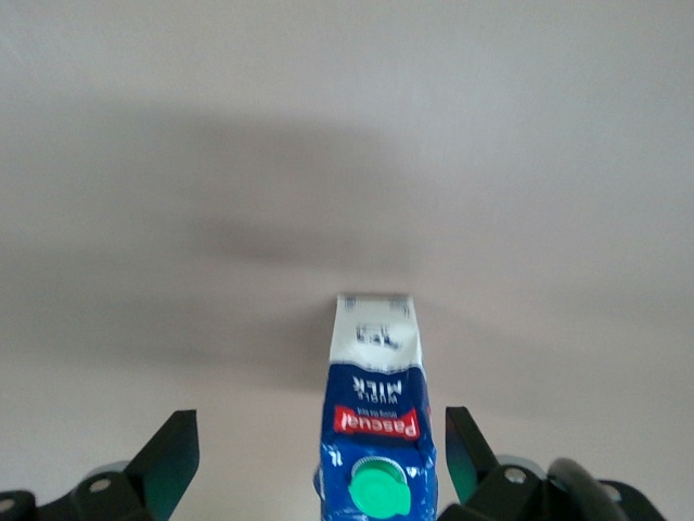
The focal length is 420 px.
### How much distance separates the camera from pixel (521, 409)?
46.0 centimeters

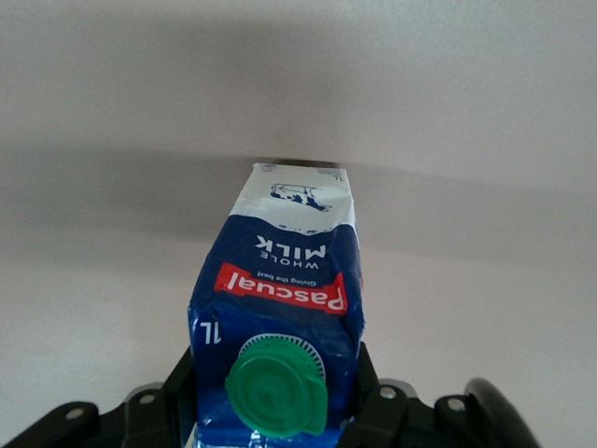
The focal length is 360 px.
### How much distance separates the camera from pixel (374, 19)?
25.1 centimeters

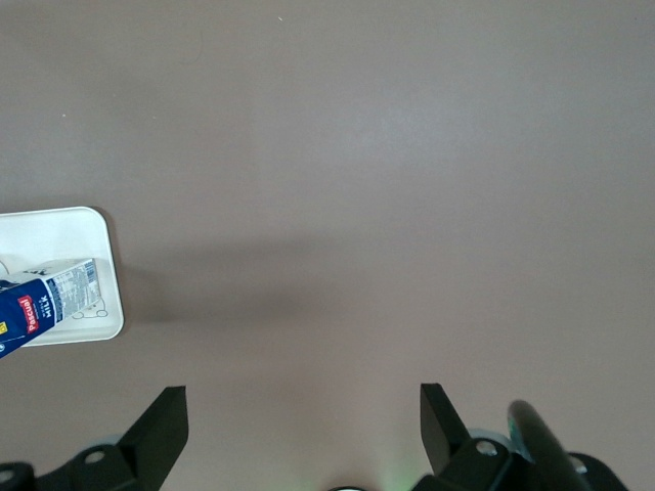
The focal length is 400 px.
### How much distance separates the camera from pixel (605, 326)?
64.3 centimeters

